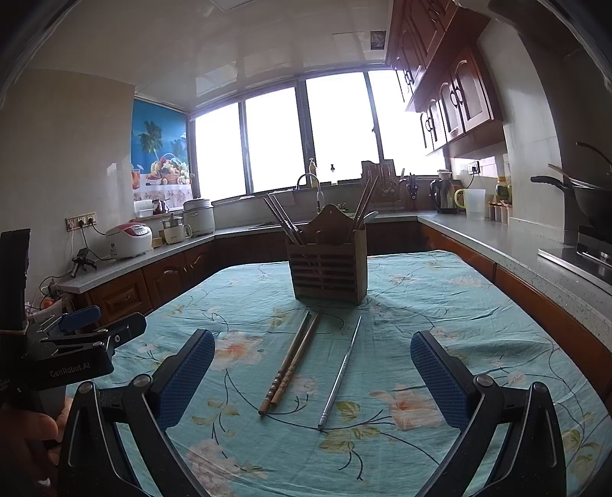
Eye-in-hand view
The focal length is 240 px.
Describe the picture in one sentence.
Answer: A gripper faces a cloth-covered table in a kitchen, with three thin sticks lying in front of a wooden holder full of utensils.
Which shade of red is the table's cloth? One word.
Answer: Turquoise
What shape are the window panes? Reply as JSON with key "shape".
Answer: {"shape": "rectangular"}
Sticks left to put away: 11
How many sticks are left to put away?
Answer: 11 sticks
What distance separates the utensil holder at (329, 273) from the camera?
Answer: 41.9 centimetres
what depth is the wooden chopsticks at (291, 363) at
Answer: 26.4 centimetres
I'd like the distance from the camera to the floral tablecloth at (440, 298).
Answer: 36.7 centimetres
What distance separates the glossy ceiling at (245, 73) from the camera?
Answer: 156.9 centimetres
